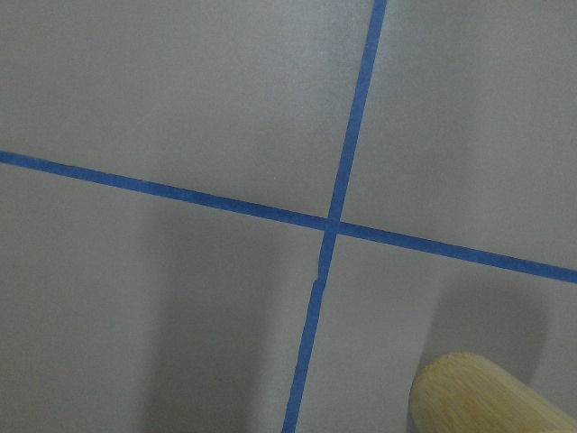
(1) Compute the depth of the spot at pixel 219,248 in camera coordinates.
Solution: The distance between the lens and the spot at pixel 219,248 is 33.6 cm.
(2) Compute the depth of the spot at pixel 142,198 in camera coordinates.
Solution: The distance between the lens and the spot at pixel 142,198 is 34.0 cm.
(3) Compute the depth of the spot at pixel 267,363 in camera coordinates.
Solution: The distance between the lens and the spot at pixel 267,363 is 33.3 cm.
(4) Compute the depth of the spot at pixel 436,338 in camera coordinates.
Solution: The distance between the lens and the spot at pixel 436,338 is 32.7 cm.
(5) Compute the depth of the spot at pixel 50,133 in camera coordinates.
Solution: The distance between the lens and the spot at pixel 50,133 is 34.5 cm.
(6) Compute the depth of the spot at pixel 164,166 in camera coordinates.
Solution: The distance between the lens and the spot at pixel 164,166 is 34.0 cm.
